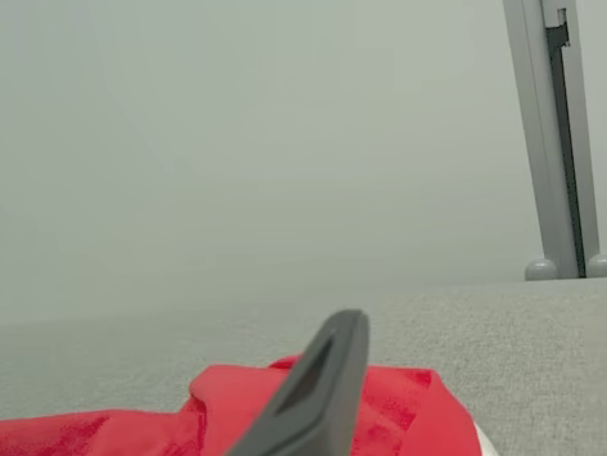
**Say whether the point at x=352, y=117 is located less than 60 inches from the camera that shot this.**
Yes.

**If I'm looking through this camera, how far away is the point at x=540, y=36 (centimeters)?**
58.5

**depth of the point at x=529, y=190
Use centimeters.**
64.3

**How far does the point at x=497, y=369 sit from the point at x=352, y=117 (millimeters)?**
451

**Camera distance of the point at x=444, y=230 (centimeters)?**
70.7

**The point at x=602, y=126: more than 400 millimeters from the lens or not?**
Yes.

